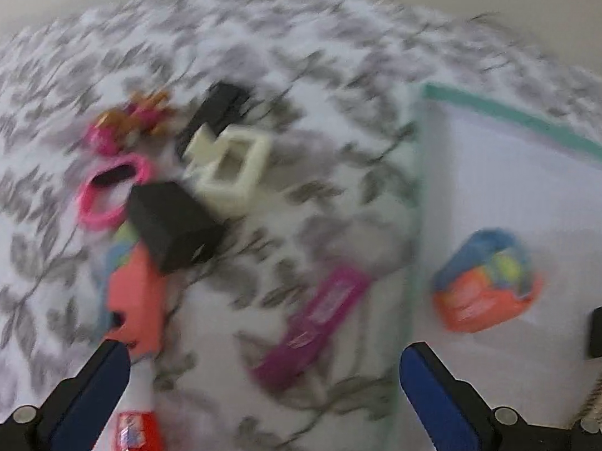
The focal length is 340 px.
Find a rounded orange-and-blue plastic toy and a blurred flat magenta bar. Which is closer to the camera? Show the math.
Rounded orange-and-blue plastic toy: pixel (484, 283), depth ≈ 12.9 cm
Blurred flat magenta bar: pixel (314, 320), depth ≈ 18.0 cm
Comparison: 12.9 < 18.0
Answer: rounded orange-and-blue plastic toy
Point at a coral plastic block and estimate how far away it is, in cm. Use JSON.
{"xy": [135, 306], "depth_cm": 18.2}
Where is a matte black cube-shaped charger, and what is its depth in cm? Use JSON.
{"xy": [174, 225], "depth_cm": 17.8}
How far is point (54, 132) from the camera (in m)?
0.290
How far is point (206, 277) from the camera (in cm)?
20.7
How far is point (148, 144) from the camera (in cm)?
26.0
